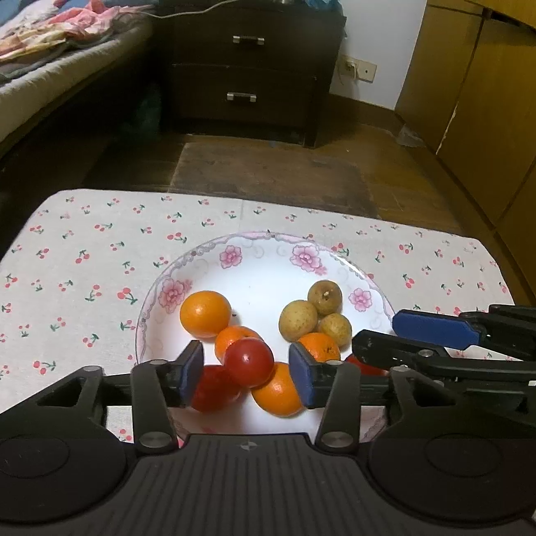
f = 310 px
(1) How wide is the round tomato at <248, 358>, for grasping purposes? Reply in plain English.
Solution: Just about 2.7 centimeters.
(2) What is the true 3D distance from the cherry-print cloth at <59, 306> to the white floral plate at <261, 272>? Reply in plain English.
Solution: My estimate is 17.4 centimeters.
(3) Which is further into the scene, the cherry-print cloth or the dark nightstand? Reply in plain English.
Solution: The more distant is the dark nightstand.
